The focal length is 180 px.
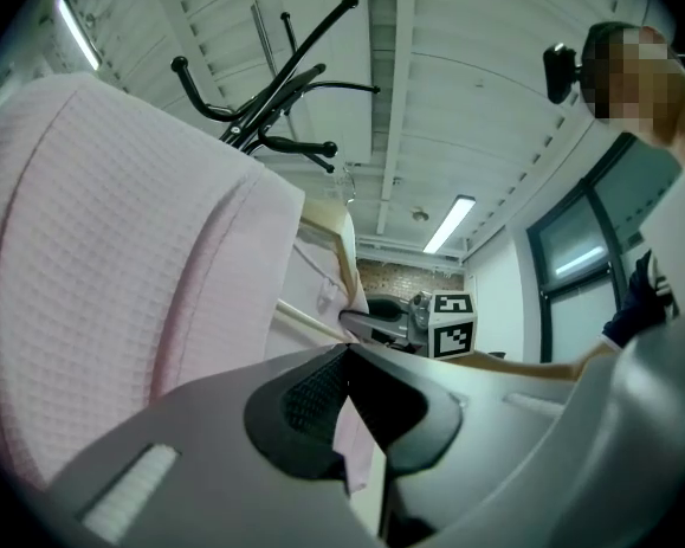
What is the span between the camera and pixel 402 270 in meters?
2.982

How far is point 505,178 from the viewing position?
130.5 centimetres

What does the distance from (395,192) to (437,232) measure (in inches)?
28.17

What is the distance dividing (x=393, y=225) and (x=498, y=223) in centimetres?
151.9

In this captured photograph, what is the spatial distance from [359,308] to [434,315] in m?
0.109

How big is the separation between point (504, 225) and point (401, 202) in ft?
4.580

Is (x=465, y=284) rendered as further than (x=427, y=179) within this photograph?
Yes

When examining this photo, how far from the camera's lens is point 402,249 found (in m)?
2.972

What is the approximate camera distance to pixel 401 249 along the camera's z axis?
297.6 centimetres

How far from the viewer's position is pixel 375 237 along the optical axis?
2707mm

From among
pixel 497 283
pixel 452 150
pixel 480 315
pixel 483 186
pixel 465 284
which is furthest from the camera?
pixel 465 284

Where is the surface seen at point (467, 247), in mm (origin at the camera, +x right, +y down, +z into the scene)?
(2033, -395, 2488)

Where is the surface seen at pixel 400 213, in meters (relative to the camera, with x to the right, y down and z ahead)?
(0.833, -0.865, 2.387)

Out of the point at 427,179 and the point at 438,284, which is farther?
the point at 438,284

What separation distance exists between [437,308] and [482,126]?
5.977 feet

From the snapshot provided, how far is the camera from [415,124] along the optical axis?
1174mm

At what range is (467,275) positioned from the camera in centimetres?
262.1

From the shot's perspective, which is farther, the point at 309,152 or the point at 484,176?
the point at 484,176

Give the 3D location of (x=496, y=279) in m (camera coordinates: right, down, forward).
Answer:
(1.967, 0.113, 1.848)

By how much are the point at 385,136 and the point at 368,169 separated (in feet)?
1.492

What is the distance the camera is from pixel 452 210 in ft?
4.914

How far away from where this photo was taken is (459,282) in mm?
2786

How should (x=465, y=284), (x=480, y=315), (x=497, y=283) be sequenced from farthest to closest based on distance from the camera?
(x=465, y=284), (x=480, y=315), (x=497, y=283)
